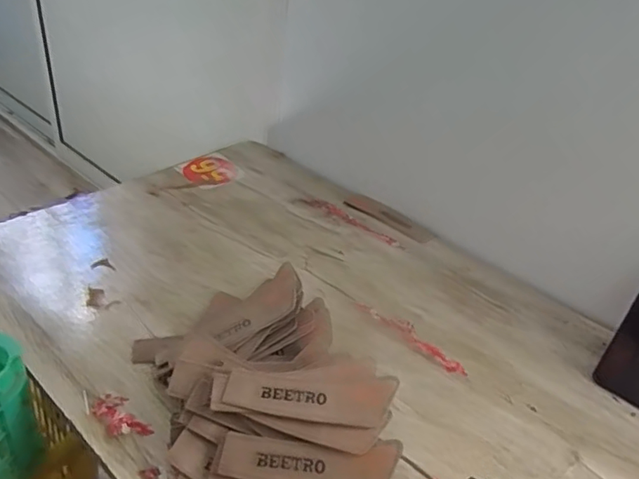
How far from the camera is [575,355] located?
727 mm

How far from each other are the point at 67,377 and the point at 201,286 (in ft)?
0.671

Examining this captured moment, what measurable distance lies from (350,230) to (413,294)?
0.188 m

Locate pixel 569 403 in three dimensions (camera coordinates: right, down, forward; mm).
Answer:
(307, 202, 658)

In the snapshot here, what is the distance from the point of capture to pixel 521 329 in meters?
0.755

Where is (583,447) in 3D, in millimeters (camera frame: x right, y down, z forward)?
(298, 236, 607)

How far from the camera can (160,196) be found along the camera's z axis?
953 millimetres

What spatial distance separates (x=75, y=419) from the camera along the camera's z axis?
1.857ft

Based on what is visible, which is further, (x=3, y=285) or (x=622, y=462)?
(x=3, y=285)

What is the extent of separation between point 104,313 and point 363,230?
439 millimetres

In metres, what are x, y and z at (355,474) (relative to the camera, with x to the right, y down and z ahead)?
(0.033, 0.216, 0.498)

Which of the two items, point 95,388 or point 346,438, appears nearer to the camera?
point 346,438

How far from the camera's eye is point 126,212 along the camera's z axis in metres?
0.902

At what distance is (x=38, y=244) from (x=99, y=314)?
18.3cm

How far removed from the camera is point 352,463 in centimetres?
50.0

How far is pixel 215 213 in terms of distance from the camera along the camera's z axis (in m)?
0.934

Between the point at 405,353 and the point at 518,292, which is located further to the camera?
the point at 518,292

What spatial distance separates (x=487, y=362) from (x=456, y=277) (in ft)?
0.564

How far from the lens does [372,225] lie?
956mm

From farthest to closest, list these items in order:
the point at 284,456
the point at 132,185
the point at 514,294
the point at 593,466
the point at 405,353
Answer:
the point at 132,185, the point at 514,294, the point at 405,353, the point at 593,466, the point at 284,456

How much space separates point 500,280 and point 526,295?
4.5 centimetres

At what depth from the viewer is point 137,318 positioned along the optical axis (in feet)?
2.296

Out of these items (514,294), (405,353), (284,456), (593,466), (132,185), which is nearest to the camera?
(284,456)
